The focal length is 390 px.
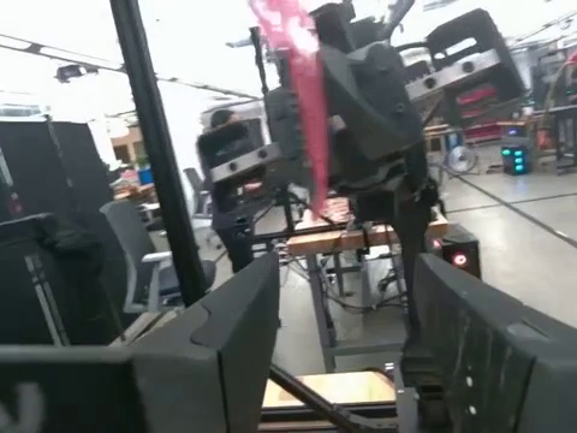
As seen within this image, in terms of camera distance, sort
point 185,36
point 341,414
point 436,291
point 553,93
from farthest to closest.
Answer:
point 553,93, point 185,36, point 341,414, point 436,291

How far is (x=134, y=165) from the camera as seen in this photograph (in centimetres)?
368.4

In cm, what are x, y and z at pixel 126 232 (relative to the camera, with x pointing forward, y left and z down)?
(260.5, 106.4, 10.6)

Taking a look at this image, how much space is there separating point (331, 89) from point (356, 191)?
0.120 meters

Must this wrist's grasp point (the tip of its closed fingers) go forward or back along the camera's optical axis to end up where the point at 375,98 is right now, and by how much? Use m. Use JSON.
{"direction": "forward", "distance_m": 0.093}

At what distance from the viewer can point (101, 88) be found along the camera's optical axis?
11.433 ft

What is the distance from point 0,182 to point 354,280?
2.240m

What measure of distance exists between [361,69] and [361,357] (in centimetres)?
192.4

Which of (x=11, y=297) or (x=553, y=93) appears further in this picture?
(x=553, y=93)

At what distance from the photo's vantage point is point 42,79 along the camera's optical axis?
2.960m

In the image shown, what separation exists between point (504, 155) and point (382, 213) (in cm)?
556.4

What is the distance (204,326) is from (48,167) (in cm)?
284.9

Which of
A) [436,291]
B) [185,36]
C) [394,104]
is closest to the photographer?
[436,291]

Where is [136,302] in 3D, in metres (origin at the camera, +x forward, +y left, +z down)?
(2.615, 1.005, 0.570)

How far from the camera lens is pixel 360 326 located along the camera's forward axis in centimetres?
209.9

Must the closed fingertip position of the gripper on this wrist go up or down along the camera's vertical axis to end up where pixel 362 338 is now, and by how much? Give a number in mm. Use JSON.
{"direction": "down", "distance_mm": 610}

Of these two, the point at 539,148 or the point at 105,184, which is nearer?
the point at 105,184

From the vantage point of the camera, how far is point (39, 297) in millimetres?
2308

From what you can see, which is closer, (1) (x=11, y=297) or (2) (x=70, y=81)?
(1) (x=11, y=297)

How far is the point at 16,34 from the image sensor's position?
2.634m

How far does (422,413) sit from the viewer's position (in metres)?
0.634

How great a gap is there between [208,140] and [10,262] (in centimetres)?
241.8

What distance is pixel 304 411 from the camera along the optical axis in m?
0.732

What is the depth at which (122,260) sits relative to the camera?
2939 millimetres

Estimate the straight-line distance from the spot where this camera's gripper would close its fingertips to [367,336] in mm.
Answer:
2015

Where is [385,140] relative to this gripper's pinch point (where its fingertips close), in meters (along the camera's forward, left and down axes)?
(0.085, -0.034, -0.056)

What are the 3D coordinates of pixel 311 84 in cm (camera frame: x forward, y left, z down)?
(15.7, -1.0, -5.3)
